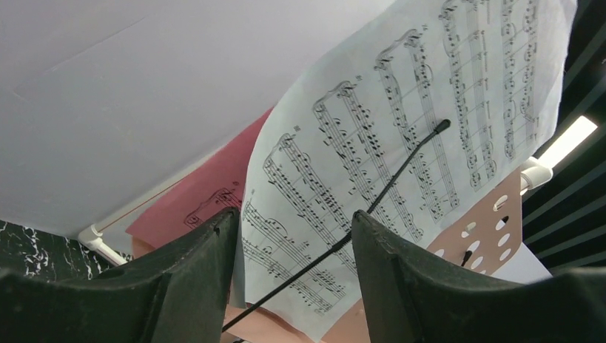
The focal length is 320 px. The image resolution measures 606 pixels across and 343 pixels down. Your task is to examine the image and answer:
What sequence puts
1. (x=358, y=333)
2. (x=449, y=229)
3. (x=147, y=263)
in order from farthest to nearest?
1. (x=358, y=333)
2. (x=449, y=229)
3. (x=147, y=263)

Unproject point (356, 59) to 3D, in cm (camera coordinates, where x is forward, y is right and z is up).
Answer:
(16.1, 2.7, 5.6)

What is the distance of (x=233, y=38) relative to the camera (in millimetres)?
591

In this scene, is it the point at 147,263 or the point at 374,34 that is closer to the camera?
the point at 147,263

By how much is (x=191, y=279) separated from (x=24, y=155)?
0.63m

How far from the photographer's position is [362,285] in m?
0.12

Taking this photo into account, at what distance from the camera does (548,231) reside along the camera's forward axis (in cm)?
292.9

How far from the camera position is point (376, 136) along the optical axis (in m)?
0.20

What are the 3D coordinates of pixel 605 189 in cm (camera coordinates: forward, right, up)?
(238.3, 225.3, -13.5)

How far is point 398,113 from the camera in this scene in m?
0.20

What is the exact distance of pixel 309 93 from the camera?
0.16m

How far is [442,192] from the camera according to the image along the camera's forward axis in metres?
0.26

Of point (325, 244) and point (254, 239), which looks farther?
point (325, 244)

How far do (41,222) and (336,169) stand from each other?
0.73 metres

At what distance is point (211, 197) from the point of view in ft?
0.52

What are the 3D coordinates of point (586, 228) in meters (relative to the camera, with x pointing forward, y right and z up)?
(2.614, 2.321, -0.463)

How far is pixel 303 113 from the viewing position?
6.29 inches

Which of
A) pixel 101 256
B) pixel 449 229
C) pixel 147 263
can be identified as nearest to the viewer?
pixel 147 263

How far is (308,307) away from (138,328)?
0.20 meters

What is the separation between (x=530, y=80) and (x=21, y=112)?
646mm

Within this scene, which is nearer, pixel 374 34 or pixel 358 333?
pixel 374 34

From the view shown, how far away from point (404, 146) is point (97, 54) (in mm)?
493

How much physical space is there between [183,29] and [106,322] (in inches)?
22.43
